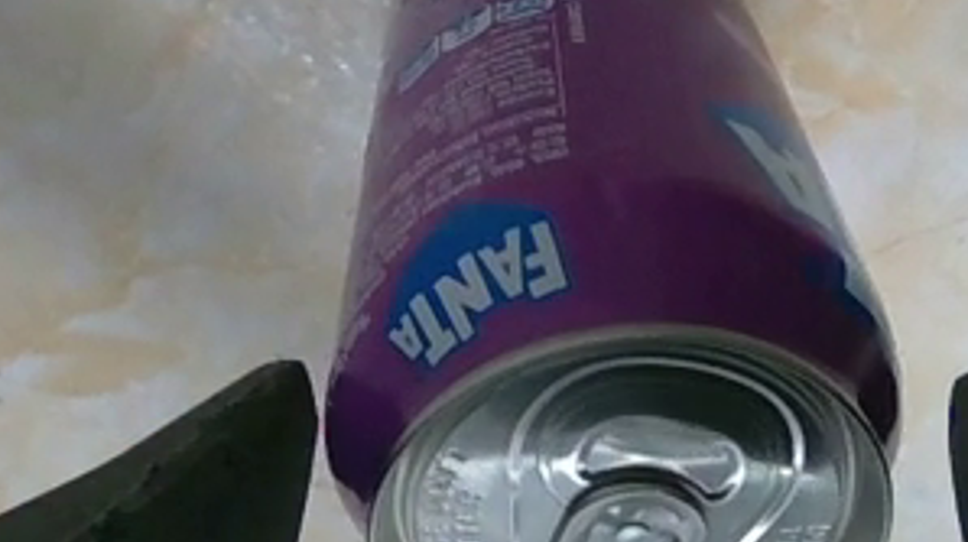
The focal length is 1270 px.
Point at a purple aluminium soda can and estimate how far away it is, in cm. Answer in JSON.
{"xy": [615, 384], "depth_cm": 12.0}
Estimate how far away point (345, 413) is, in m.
0.13
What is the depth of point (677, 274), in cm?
12.1
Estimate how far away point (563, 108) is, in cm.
14.2
